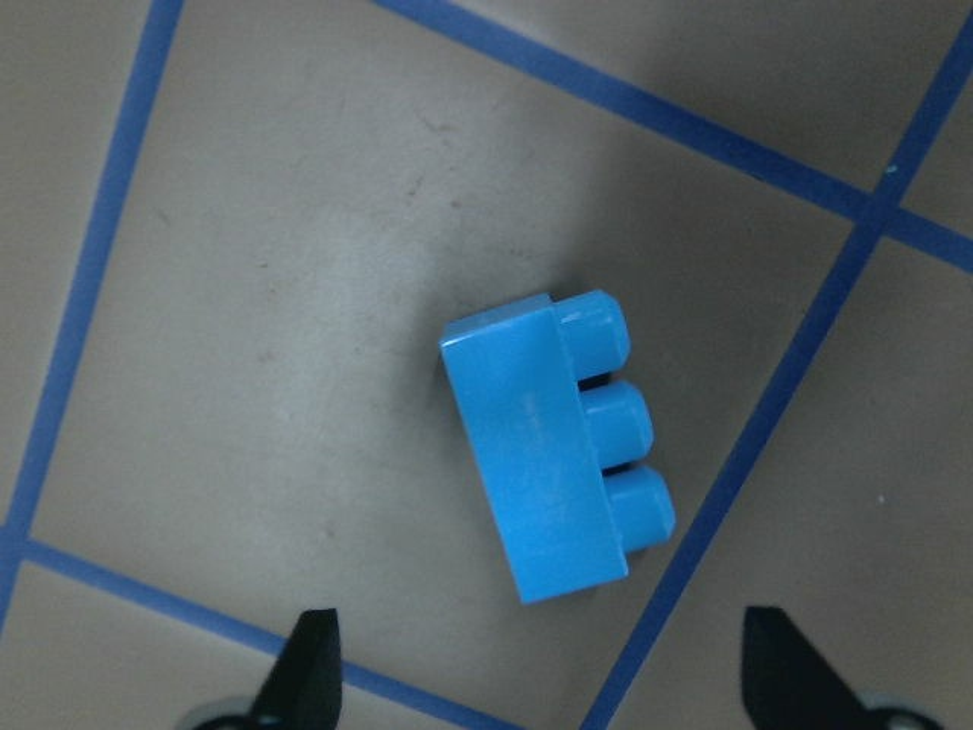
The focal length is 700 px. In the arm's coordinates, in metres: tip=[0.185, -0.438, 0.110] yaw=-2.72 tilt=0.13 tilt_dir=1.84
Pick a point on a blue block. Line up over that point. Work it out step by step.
Blue block: at (545, 437)
Where the gripper would land: (534, 492)
Offset right in the image ≈ 0.004 m
Offset up in the image ≈ 0.018 m
Image right, in the arm's axes = (cos(yaw), sin(yaw)) = (cos(-2.72), sin(-2.72)) = (-0.912, -0.409)
Image up, in the arm's axes = (-sin(yaw), cos(yaw)) = (0.409, -0.912)
Move = offset right * image right + offset up * image up = 0.004 * (-0.912, -0.409) + 0.018 * (0.409, -0.912) = (0.004, -0.018) m
Goal = tip + move = (0.185, -0.438) + (0.004, -0.018) = (0.189, -0.456) m
Length of the move = sqrt(0.004^2 + (-0.018)^2) = 0.018 m
Lined up before the move (within 0.02 m)? 0.018 < 0.02, so yes
